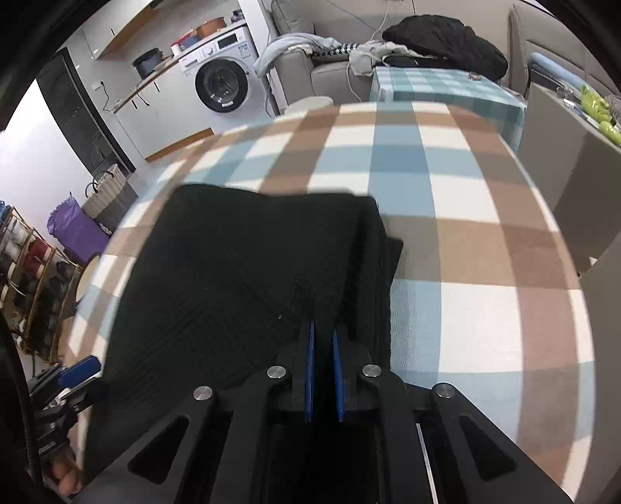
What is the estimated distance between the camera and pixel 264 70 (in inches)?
49.49

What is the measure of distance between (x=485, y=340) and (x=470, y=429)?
0.11 m

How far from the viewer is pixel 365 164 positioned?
0.892 ft

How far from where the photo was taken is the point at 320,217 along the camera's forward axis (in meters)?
0.18

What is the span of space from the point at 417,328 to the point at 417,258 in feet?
0.20

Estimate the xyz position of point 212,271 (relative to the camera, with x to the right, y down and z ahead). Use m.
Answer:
(-0.076, 0.006, 0.159)

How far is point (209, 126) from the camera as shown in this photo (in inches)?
81.82

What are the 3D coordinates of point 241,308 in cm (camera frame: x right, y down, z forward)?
(-4.9, 2.8, 14.4)

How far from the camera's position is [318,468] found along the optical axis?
0.09m

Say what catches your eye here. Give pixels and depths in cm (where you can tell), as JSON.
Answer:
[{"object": "grey cabinet", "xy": [575, 186]}, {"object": "garment", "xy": [233, 279], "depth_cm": 15.5}]

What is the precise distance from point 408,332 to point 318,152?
0.27 metres

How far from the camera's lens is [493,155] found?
9.28 inches

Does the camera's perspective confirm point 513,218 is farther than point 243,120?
No

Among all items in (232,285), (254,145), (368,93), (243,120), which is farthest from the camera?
(243,120)

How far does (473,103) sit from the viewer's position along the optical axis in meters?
0.64

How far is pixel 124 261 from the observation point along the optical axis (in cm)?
30.5

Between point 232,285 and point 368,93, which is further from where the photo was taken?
point 368,93

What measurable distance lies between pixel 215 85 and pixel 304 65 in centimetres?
100.4
